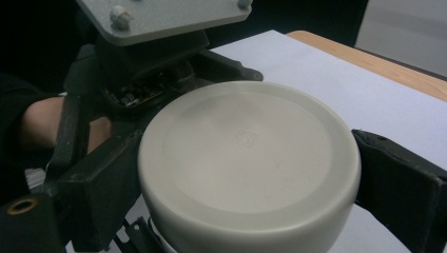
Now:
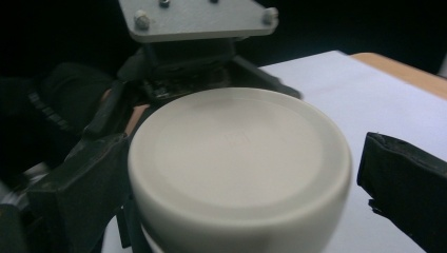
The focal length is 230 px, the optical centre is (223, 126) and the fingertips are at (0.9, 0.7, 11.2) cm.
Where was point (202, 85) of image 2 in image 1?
[173, 83]
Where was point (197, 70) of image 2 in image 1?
[165, 67]
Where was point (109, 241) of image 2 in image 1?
out of view
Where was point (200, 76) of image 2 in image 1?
[166, 73]
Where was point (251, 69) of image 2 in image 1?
[214, 57]
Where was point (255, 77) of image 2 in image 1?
[219, 64]
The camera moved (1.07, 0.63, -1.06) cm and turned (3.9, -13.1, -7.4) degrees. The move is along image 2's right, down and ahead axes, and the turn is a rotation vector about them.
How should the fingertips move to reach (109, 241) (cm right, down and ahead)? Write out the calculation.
In image 1: out of view, so can't triangulate
Estimated depth ≈ 23.3 cm
Right of the camera ≈ -11.7 cm
Down from the camera ≈ 11.9 cm
From the fingertips = (right, down, depth) - fingertips = (-11.7, 11.9, 23.3) - (0.9, 0.7, 11.2) = (-12.6, 11.2, 12.1) cm
Would closing now pinch that exact spot? no
